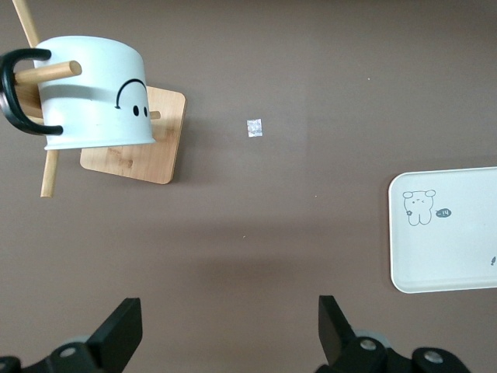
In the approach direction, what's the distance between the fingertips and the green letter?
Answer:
This photo doesn't show any green letter.
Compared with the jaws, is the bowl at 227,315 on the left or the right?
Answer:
This photo doesn't show any bowl.
